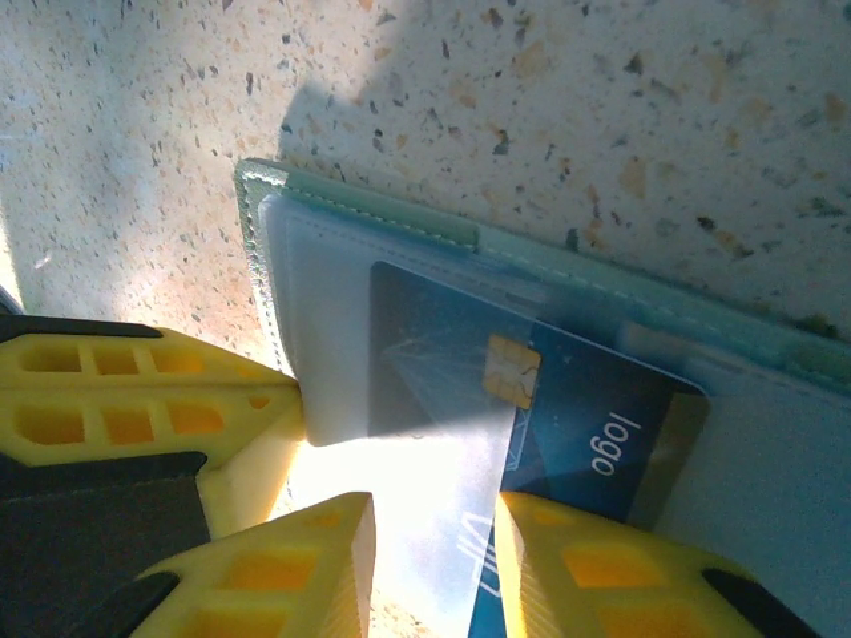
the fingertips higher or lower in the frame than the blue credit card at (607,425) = lower
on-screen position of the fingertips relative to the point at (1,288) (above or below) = below
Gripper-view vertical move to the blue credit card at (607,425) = up
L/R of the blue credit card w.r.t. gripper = right
